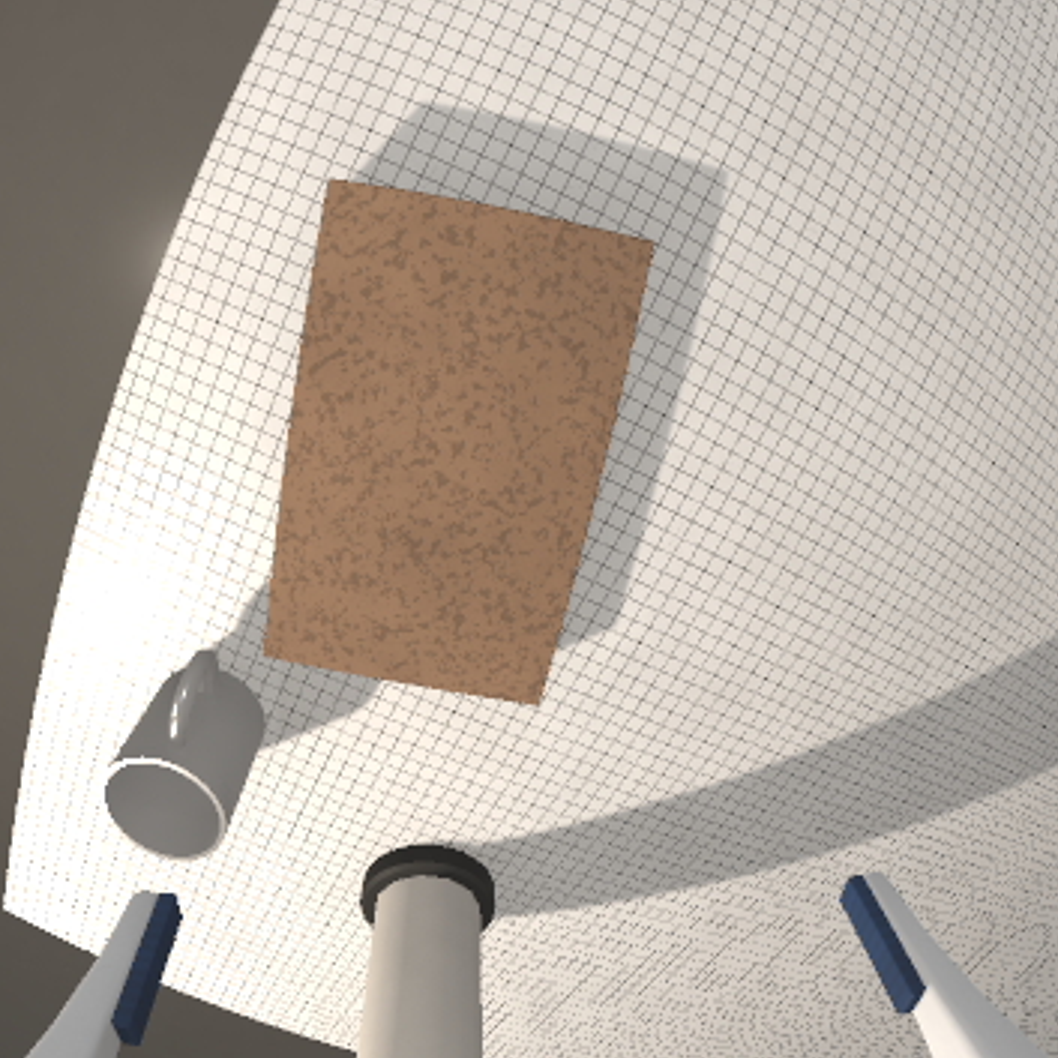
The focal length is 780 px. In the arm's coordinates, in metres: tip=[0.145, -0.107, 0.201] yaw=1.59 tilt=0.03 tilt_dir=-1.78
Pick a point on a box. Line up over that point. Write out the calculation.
Box: pixel (448, 439)
Where the gripper would land: (483, 438)
Error right in the image ≈ -0.015 m
Error up in the image ≈ 0.000 m
Image right, in the arm's axes = (cos(yaw), sin(yaw)) = (cos(1.59), sin(1.59)) = (-0.019, 1.000)
Image up, in the arm's axes = (-sin(yaw), cos(yaw)) = (-1.000, -0.019)
Move = error right × image right + error up × image up = -0.015 × (-0.019, 1.000) + 0.000 × (-1.000, -0.019) = (0.000, -0.015) m
Goal = tip + move = (0.145, -0.107) + (0.000, -0.015) = (0.145, -0.122) m
Distance to move = √(0.000² + (-0.015)²) = 0.015 m
Lined up before moving (within 0.02 m)? 0.015 < 0.02, so yes
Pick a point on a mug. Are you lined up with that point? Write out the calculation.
Mug: pixel (205, 753)
Where the gripper would land: (483, 438)
Error right in the image ≈ -0.135 m
Error up in the image ≈ -0.155 m
Image right, in the arm's axes = (cos(yaw), sin(yaw)) = (cos(1.59), sin(1.59)) = (-0.019, 1.000)
Image up, in the arm's axes = (-sin(yaw), cos(yaw)) = (-1.000, -0.019)
Move = error right × image right + error up × image up = -0.135 × (-0.019, 1.000) + (-0.155) × (-1.000, -0.019) = (0.158, -0.132) m
Goal = tip + move = (0.145, -0.107) + (0.158, -0.132) = (0.303, -0.239) m
Distance to move = √(0.158² + (-0.132)²) = 0.206 m
Lined up (within 0.02 m)? 0.206 ≥ 0.02, so no
